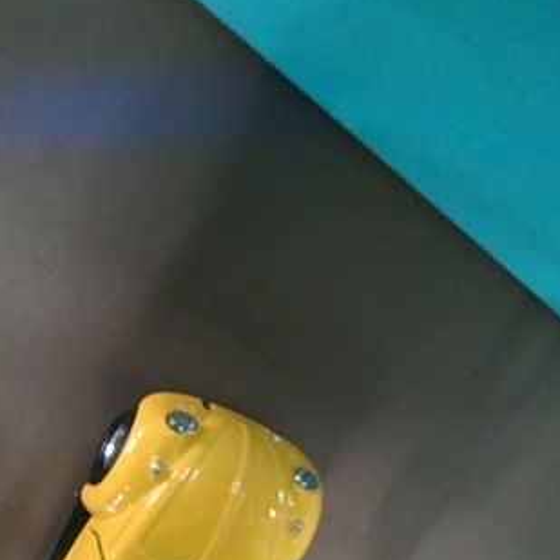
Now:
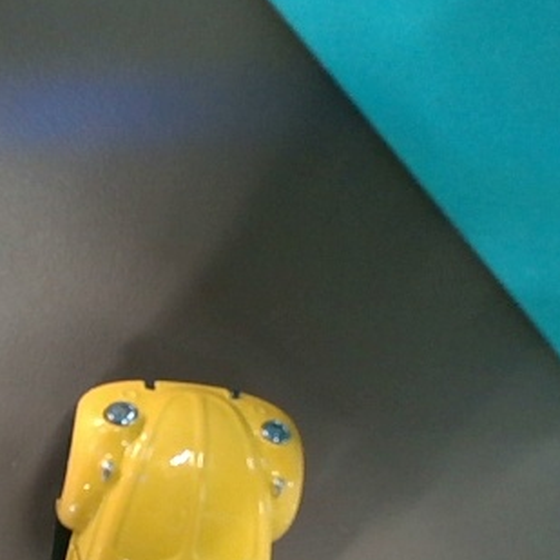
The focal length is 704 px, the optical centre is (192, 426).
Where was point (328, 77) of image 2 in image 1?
[280, 66]
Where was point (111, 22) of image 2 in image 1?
[47, 44]
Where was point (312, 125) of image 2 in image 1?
[270, 118]
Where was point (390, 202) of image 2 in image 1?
[364, 185]
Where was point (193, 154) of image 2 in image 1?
[150, 166]
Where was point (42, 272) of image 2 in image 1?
[14, 305]
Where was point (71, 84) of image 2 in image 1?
[16, 112]
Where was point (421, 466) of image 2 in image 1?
[436, 455]
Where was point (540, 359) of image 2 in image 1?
[550, 328]
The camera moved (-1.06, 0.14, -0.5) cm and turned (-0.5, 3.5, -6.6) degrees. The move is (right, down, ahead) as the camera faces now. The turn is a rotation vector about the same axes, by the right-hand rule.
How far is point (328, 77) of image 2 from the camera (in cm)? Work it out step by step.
Same point in image 1: (280, 66)
Lens distortion: small
With the camera's turn undone = (280, 66) rotated by (0.5, -3.5, 6.6) degrees = (278, 71)
Parallax in x = 278 − 328 = -50 px
Pixels from centre = 278 − 192 = 86 px
Depth = (focal length × move right − pixels from centre × move ahead) / parallax = (704 × (-1.06) − 86 × (-0.5)) / (-50) = (-746.24 − (-43)) / (-50) = -703.24 / (-50) = 14.1 cm
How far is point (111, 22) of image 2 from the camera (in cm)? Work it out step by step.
Same point in image 1: (47, 44)
Lens distortion: small
With the camera's turn undone = (47, 44) rotated by (0.5, -3.5, 6.6) degrees = (47, 14)
Parallax in x = 47 − 111 = -64 px
Pixels from centre = 47 − 192 = -145 px
Depth = (focal length × move right − pixels from centre × move ahead) / parallax = (704 × (-1.06) − (-145) × (-0.5)) / (-64) = (-746.24 − 72.5) / (-64) = -818.74 / (-64) = 12.8 cm
